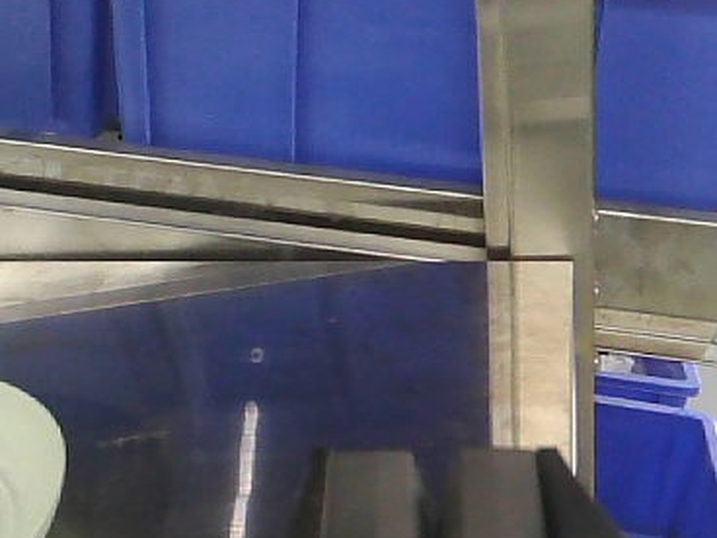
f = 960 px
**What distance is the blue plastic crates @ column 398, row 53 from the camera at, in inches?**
23.8 in

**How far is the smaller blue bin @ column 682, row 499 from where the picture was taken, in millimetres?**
1146 mm

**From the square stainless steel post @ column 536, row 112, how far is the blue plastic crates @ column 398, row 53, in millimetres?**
116 mm

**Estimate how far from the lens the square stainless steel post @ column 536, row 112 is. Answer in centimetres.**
52.8 cm

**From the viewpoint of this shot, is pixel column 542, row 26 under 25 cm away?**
no

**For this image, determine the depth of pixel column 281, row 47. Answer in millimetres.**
617 mm

